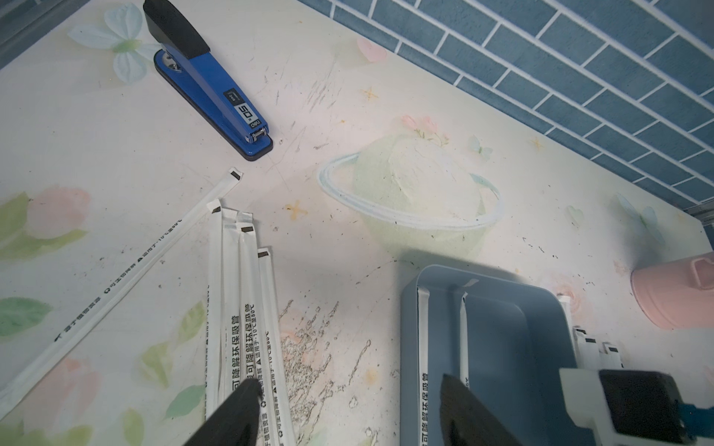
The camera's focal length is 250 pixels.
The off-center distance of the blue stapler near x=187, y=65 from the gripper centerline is 15.5 cm left.
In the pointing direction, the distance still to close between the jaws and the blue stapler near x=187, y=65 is 22.3 cm.
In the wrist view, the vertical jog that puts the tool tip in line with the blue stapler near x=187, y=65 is 11.8 cm up.
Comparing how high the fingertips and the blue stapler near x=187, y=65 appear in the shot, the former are lower.
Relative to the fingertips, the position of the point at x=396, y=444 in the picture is lower.
